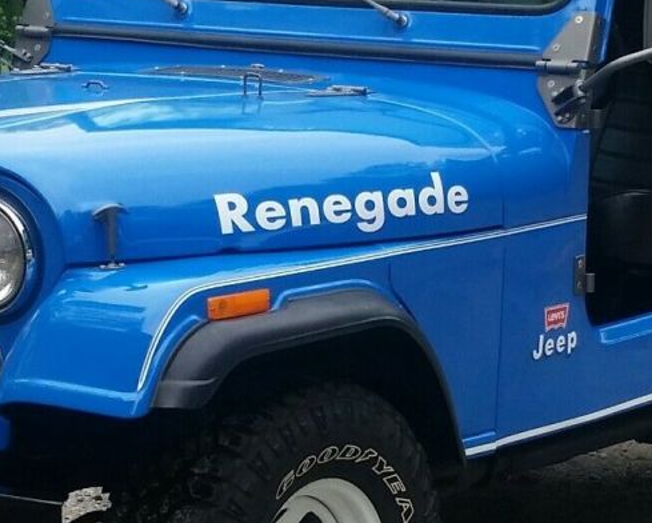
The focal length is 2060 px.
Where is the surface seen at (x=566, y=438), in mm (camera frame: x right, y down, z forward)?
(573, 422, 4935)

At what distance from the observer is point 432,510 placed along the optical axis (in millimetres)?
4270

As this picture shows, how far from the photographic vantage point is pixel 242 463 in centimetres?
382

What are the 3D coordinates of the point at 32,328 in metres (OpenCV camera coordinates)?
(-0.53, 0.12, 3.68)

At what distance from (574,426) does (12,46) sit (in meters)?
2.03

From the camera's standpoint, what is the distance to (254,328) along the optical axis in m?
3.74

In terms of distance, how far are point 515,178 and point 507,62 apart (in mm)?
375

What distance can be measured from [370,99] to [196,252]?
1.02 metres

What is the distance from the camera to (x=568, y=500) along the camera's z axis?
256 inches

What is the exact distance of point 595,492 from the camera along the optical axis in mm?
6617

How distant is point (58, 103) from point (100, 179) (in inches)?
24.4

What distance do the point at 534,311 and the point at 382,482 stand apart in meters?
0.72

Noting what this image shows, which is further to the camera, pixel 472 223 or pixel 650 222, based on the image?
pixel 650 222

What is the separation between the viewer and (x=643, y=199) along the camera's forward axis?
218 inches

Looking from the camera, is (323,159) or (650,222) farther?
(650,222)

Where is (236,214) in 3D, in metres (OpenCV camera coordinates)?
(-0.17, -0.09, 3.99)

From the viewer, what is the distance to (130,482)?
3863 millimetres

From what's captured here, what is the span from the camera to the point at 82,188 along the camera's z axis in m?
3.79

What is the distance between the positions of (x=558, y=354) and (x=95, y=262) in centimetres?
140

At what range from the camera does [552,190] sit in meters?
4.75
